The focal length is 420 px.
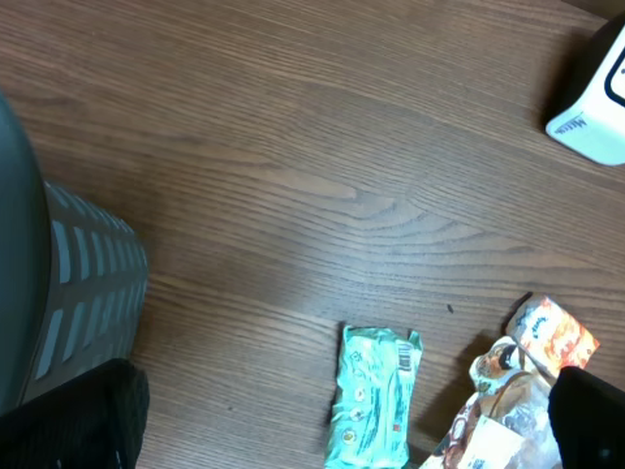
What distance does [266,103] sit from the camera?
391 mm

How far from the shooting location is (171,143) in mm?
383

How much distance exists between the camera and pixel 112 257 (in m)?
0.239

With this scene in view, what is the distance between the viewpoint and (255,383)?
38.1cm

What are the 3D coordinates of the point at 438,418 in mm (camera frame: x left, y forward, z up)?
(-120, 393, -175)

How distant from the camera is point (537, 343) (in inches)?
14.81

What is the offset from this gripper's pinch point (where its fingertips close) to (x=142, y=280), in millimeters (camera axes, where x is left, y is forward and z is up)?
(141, 252, -3)

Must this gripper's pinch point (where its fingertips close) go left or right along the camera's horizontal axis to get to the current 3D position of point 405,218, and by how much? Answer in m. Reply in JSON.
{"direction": "right", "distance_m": 0.082}

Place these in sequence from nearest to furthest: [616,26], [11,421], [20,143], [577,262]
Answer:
[11,421] < [20,143] < [616,26] < [577,262]

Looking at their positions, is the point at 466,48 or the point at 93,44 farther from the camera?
the point at 466,48

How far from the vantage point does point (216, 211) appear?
384 millimetres

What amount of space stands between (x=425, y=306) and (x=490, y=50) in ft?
0.865

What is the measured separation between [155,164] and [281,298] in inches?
6.38

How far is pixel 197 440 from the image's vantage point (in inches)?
14.80

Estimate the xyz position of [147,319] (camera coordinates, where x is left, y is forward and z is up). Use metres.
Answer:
(0.142, 0.376, -0.074)

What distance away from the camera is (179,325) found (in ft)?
1.240

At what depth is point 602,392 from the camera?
7.5cm

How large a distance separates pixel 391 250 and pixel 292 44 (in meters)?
0.213

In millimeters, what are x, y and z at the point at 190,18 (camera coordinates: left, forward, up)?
(109, 389, 194)

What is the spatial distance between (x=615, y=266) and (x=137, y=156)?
47.7cm

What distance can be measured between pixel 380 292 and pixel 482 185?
5.72 inches

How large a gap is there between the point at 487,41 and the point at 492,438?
1.225 feet

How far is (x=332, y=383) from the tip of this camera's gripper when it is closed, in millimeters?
309

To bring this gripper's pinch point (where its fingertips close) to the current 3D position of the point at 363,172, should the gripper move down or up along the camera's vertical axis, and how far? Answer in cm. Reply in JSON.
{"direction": "up", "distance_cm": 9.2}

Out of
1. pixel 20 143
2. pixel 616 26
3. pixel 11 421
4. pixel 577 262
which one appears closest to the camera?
pixel 11 421

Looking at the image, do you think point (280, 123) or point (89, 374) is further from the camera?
point (280, 123)
